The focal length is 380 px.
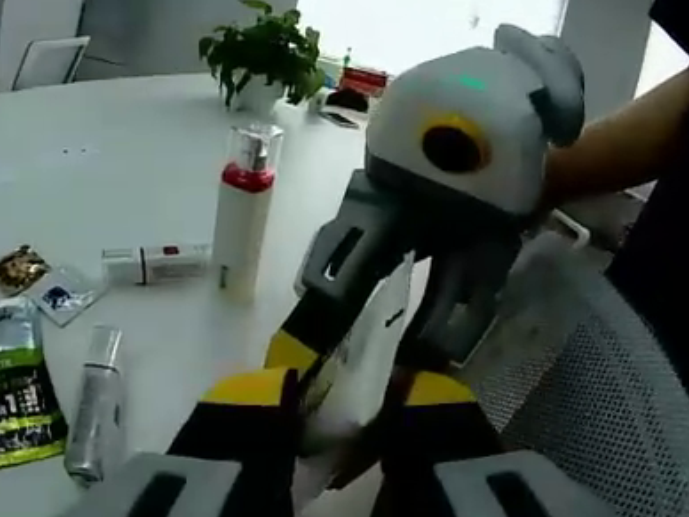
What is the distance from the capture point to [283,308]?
14.42 inches

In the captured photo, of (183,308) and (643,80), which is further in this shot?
(643,80)

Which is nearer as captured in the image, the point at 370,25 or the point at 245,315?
the point at 245,315

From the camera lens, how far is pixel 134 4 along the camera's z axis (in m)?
2.35

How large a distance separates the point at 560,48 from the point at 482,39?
2484 mm

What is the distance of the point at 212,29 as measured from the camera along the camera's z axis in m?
2.36

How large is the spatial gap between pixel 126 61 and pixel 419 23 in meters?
2.54

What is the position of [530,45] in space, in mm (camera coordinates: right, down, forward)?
(77, -83, 121)

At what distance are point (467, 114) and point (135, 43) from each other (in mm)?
3529

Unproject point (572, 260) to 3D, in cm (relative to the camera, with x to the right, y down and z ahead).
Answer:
(18.3, 0.8, 26.3)

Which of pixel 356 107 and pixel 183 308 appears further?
pixel 356 107

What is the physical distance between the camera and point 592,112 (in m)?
1.97

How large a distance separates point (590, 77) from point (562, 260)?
2445 millimetres

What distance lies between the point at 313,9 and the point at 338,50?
0.36 meters

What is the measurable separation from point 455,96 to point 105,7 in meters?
3.93

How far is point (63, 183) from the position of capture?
0.42m

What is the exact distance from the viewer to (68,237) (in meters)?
0.34

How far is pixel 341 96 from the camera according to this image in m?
1.48

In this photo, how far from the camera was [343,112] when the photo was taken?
1.39 m

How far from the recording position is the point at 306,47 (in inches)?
38.04

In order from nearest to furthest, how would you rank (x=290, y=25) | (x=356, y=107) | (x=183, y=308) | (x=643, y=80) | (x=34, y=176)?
(x=183, y=308) → (x=34, y=176) → (x=290, y=25) → (x=356, y=107) → (x=643, y=80)

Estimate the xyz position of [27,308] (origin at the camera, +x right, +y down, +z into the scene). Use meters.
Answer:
(-0.276, 0.058, 0.242)

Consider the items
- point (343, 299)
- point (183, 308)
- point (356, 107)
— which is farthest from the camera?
point (356, 107)
